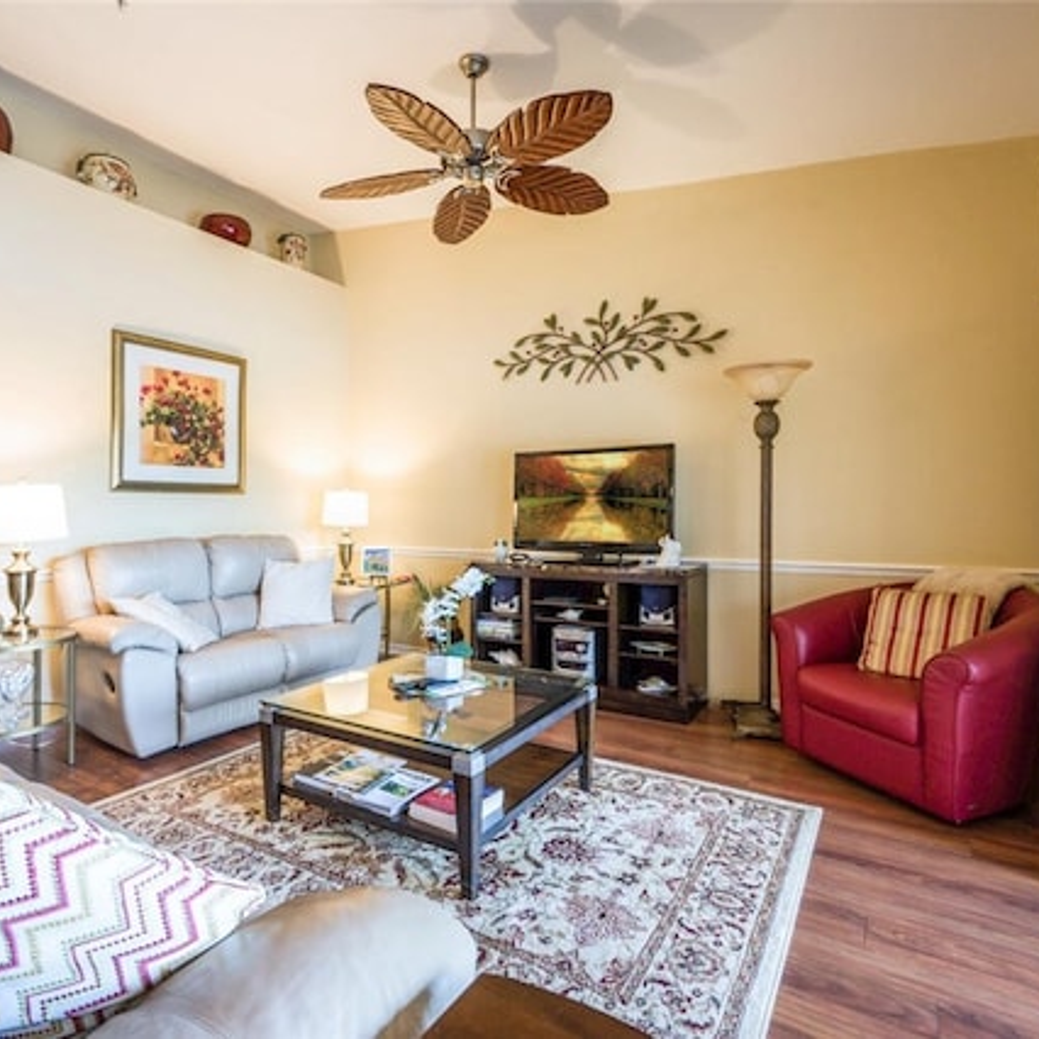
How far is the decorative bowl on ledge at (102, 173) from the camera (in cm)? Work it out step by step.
Opposite edges: (75, 164), (137, 186)
Actual size ≈ 36.1 cm
Size in pixels = √((137 − 75)² + (186 − 164)²) = 66 px
Focal length ≈ 700 px
Depth = focal length × actual size ÷ size in pixels = 700 × 36.1 ÷ 66 = 382.9 cm
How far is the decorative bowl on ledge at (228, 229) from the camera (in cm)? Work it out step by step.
Opposite edges: (200, 218), (252, 237)
Actual size ≈ 35.8 cm
Size in pixels = √((252 − 200)² + (237 − 218)²) = 55 px
Depth = focal length × actual size ÷ size in pixels = 700 × 35.8 ÷ 55 = 455.6 cm
